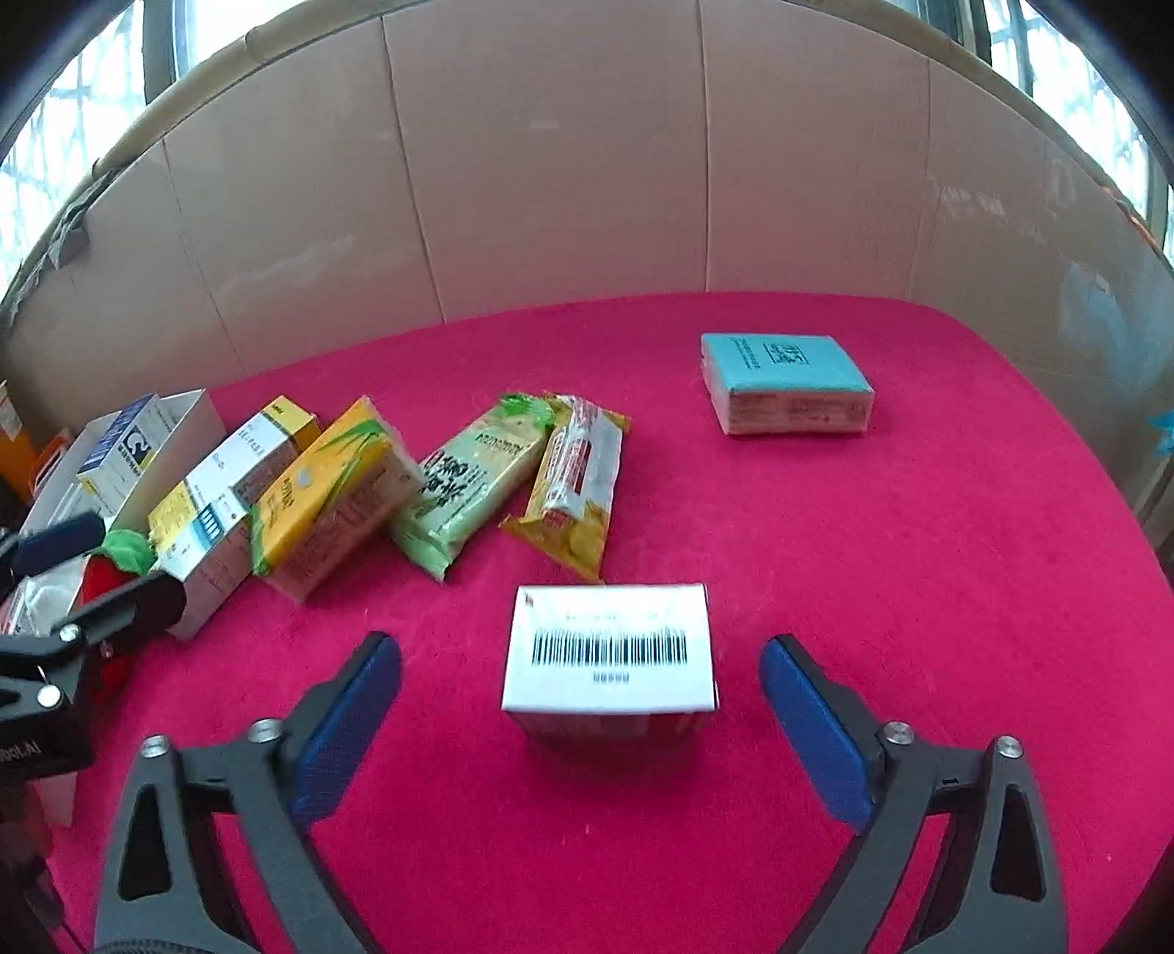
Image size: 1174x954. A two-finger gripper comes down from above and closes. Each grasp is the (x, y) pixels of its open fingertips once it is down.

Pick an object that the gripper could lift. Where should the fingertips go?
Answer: [[608, 566], [636, 815]]

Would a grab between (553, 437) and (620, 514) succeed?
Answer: No

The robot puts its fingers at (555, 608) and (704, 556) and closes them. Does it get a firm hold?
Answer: No

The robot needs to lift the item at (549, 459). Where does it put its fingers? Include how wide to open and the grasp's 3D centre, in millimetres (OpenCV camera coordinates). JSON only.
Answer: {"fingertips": [[520, 479], [648, 486]], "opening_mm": 50, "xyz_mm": [1, -9, 173]}

